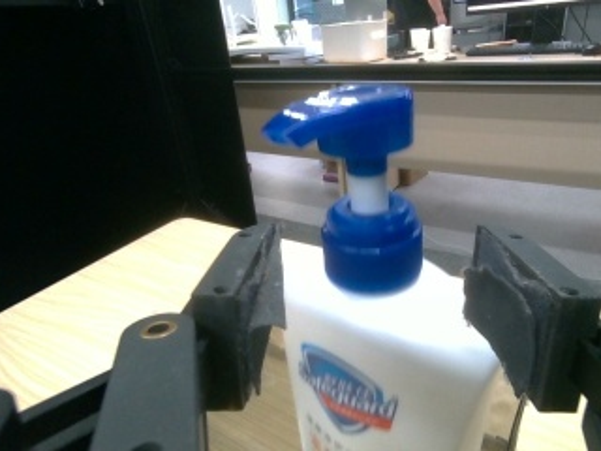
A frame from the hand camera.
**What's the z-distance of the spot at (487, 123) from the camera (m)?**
about 1.40 m

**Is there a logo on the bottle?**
Yes, there is.

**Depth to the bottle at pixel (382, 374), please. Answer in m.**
about 0.14 m

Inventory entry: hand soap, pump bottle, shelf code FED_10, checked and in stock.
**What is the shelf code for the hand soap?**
The shelf code is FED_10.

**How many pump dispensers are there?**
There is one pump dispenser.

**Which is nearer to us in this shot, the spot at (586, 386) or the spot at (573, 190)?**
the spot at (586, 386)

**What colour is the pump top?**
The pump top is blue.

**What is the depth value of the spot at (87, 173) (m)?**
about 1.40 m

